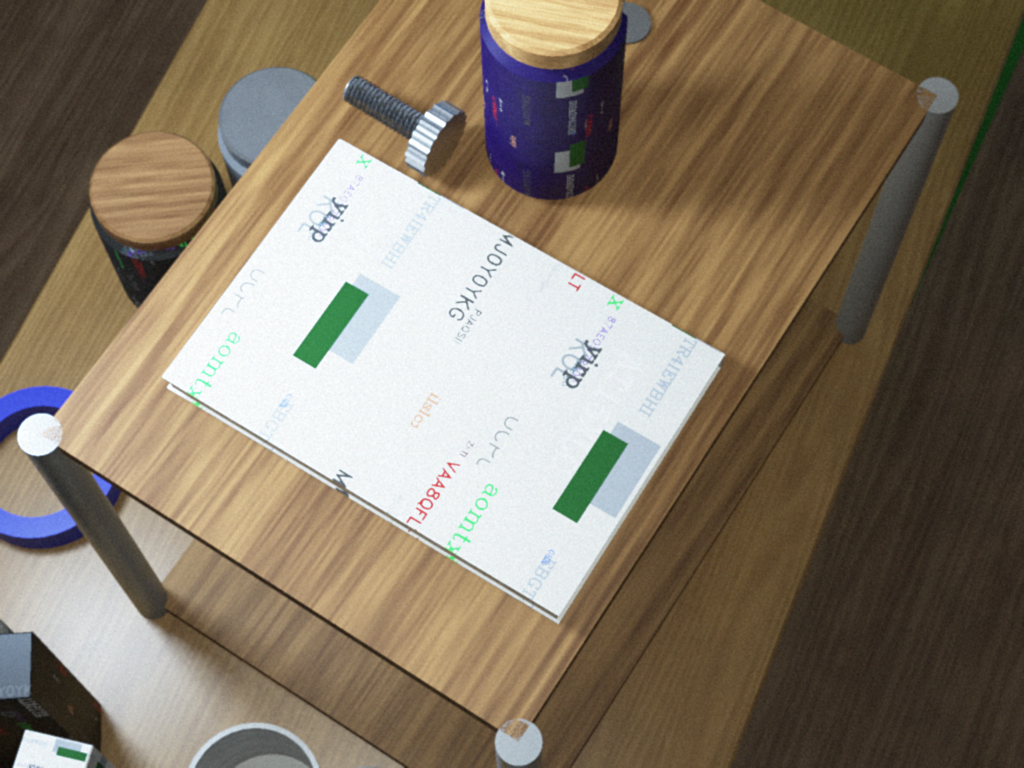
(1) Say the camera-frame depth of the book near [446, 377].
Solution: The book near [446, 377] appears at a camera distance of 37.3 inches.
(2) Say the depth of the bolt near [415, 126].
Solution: The bolt near [415, 126] appears at a camera distance of 38.9 inches.
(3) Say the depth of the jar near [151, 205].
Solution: The jar near [151, 205] appears at a camera distance of 47.5 inches.
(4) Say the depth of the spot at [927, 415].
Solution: The spot at [927, 415] appears at a camera distance of 75.7 inches.
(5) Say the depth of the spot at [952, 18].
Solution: The spot at [952, 18] appears at a camera distance of 54.9 inches.
